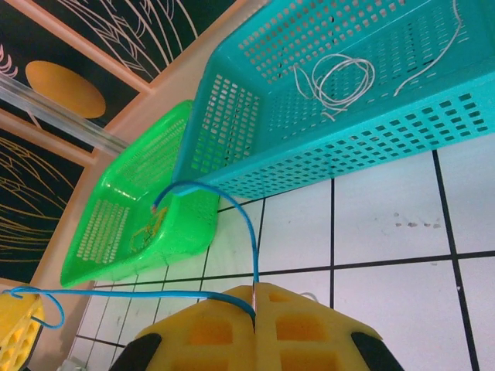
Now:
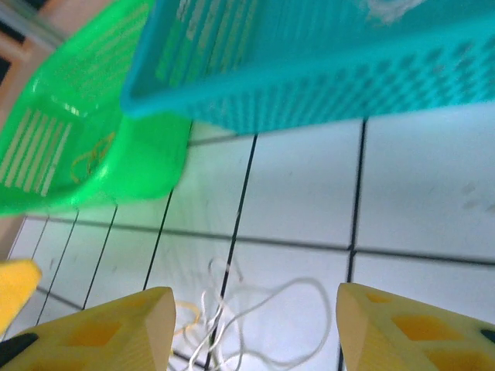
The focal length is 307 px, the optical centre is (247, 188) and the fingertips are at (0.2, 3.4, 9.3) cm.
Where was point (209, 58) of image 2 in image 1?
[226, 151]
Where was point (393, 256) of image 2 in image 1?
[356, 267]
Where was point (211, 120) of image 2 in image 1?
[233, 191]
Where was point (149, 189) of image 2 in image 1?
[193, 246]
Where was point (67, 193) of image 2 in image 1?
[131, 258]
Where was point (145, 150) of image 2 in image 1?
[188, 218]
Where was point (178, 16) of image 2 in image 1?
[204, 125]
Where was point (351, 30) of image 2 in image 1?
[319, 120]
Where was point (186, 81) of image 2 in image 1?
[212, 168]
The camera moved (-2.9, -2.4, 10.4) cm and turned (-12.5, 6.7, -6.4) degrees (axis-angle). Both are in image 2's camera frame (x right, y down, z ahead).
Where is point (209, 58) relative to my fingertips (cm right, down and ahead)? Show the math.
Match in image 1: (226, 151)
Lens distortion: small, but there's too little parallax to triangulate reliably
Depth ~ 28.6 cm
Right of the camera ~ -3.6 cm
Down from the camera ~ -12.3 cm
From the fingertips = (right, down, depth) - fingertips = (-3.6, -12.3, 28.6) - (0.2, 3.4, 9.3) = (-3.8, -15.7, 19.3) cm
Would the fingertips close on that exact spot? no
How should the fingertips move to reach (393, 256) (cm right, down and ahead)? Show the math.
Match in image 1: (356, 267)
Lens distortion: small
With the camera's turn undone = (356, 267) rotated by (12.5, -6.7, 6.4) degrees = (309, 206)
Disparity in x = 309 - 393 = -84 px
Pixels from centre = 309 - 247 = 62 px
Depth = (focal length * move right - pixels from centre * move ahead) / disparity = (307 * (-2.9) - 62 * 10.4) / (-84) = (-890.3 - 644.8) / (-84) = -1535.1 / (-84) = 18.3 cm
Right of the camera = (x - centre x) * depth / focal length = (393 - 247) * 18.3 / 307 = 8.7 cm
Down from the camera = (y - centre y) * depth / focal length = (256 - 188) * 18.3 / 307 = 4.1 cm
From the fingertips = (right, down, depth) - fingertips = (8.7, 4.1, 18.3) - (0.2, 3.4, 9.3) = (8.5, 0.7, 9.0) cm
Would the fingertips close on that exact spot? no
